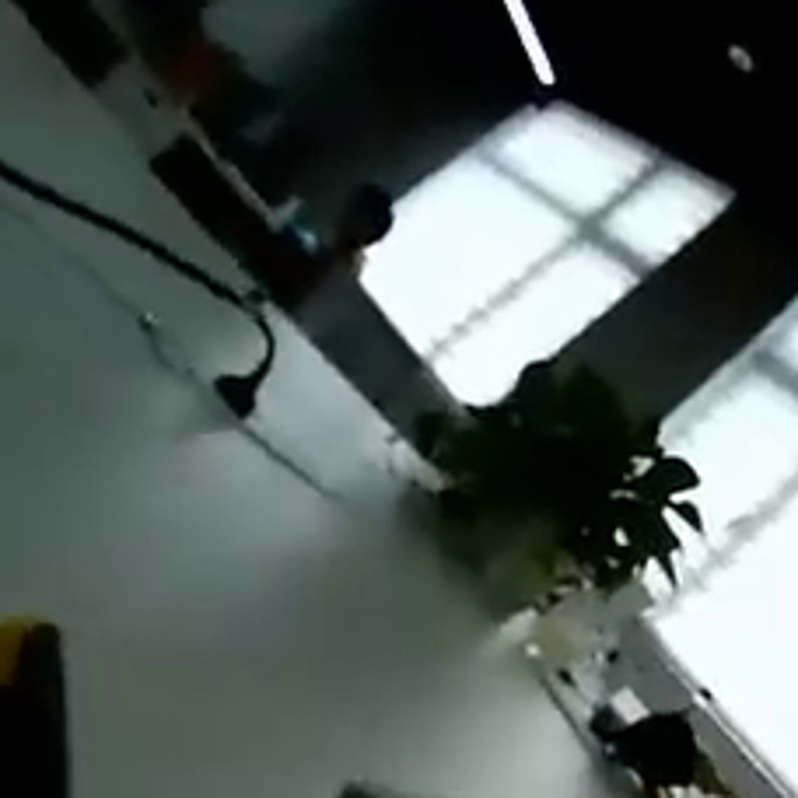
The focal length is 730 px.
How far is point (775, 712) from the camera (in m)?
2.041
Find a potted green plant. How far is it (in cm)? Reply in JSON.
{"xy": [554, 467], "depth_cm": 107.1}
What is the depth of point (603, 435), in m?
1.071
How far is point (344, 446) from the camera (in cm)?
85.9
